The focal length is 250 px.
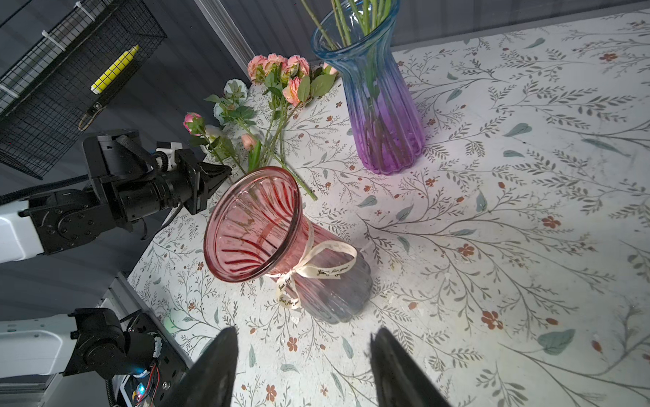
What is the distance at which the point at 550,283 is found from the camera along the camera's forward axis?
0.278 meters

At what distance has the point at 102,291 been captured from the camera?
2.022 feet

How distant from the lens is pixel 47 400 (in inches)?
20.42

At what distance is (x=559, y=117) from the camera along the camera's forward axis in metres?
0.353

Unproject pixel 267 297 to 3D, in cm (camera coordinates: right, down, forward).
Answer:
(-9.8, 14.8, 40.8)

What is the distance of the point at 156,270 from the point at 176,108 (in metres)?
0.428

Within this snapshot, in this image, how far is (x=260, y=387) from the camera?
1.129 feet

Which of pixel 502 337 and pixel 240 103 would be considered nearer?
pixel 502 337

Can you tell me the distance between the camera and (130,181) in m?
0.333

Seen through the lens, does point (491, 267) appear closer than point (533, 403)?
No

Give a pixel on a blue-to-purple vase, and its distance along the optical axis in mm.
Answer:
(381,102), 313 mm

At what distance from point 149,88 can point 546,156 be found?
83.4 centimetres

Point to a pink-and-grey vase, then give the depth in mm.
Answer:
(263,230), 252 mm

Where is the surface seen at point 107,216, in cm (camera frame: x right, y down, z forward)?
(-29.6, 1.7, 30.9)

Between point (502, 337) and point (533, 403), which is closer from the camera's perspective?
point (533, 403)

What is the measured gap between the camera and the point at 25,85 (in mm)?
427

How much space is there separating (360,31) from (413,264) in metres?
0.281

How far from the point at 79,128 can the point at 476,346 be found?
2.365ft

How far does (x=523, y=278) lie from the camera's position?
0.289 metres
